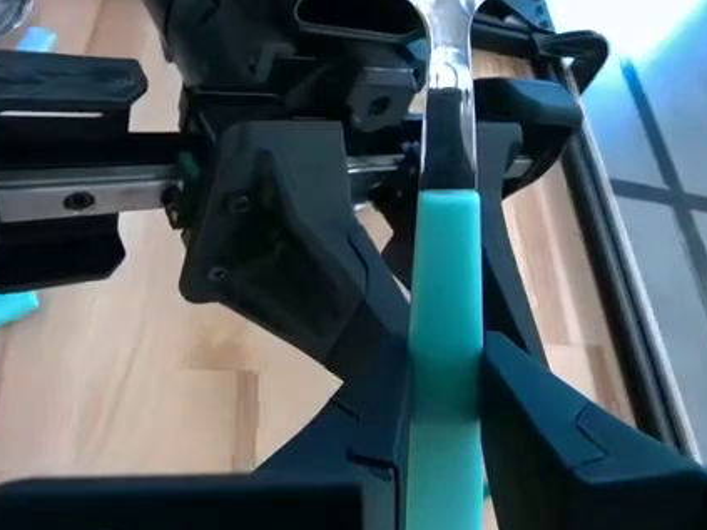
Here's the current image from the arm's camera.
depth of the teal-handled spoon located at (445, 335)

Around 0.094 m.

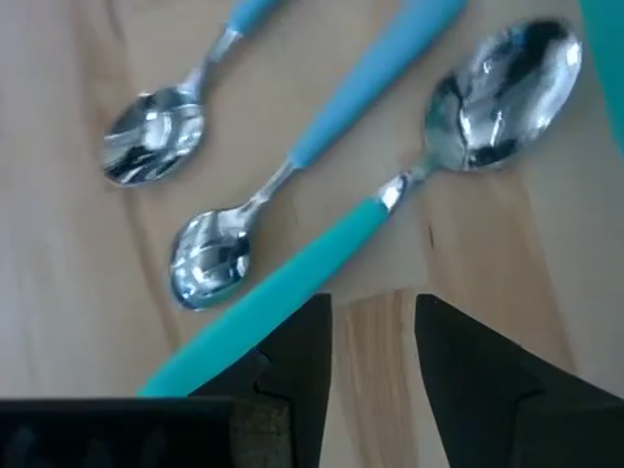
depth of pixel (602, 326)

Around 0.143 m.

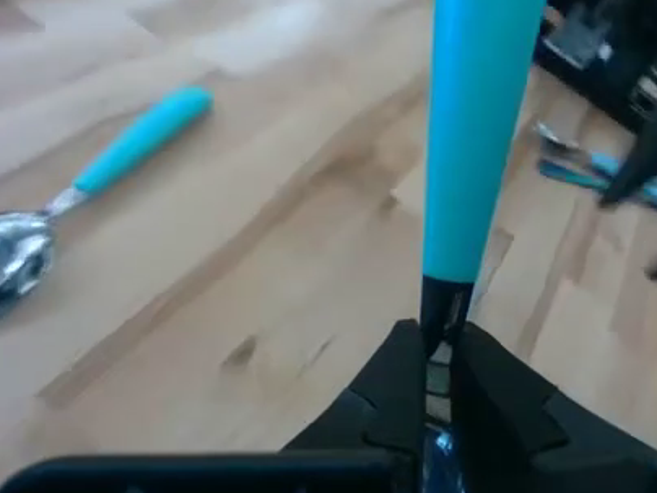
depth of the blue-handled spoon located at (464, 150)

Around 0.074 m.

